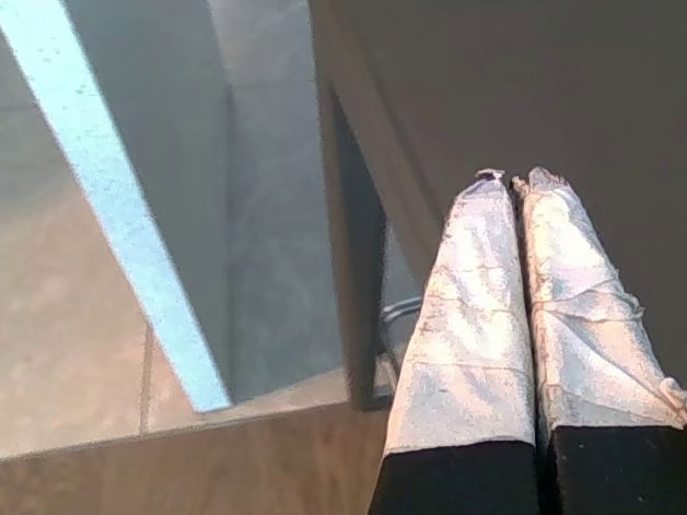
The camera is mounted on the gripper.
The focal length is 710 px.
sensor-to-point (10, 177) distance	1.16 metres.
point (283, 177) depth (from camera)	1.11 metres.
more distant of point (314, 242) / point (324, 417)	Point (314, 242).
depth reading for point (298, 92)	1.24 metres.
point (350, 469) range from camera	0.82 metres.
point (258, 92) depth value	1.25 metres.
